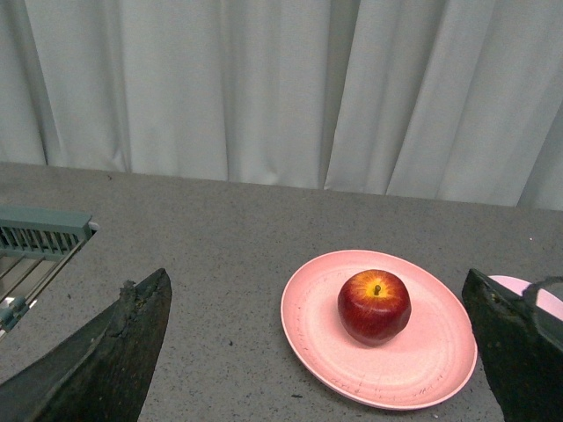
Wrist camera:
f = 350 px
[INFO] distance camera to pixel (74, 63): 634 millimeters
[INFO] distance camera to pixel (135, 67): 631 millimeters
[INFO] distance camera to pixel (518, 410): 79 millimeters
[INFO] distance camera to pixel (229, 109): 670 millimeters
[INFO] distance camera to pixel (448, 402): 361 millimeters
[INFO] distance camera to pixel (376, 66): 581 millimeters
